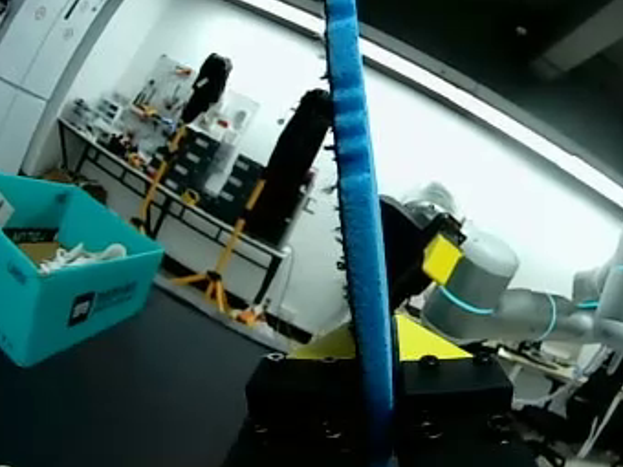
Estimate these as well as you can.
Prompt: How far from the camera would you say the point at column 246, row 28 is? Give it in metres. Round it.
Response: 3.3 meters

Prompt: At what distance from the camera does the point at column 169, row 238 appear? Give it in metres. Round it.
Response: 3.4 meters

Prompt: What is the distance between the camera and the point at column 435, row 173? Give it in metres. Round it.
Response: 3.2 meters

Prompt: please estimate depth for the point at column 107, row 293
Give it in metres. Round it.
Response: 0.6 meters

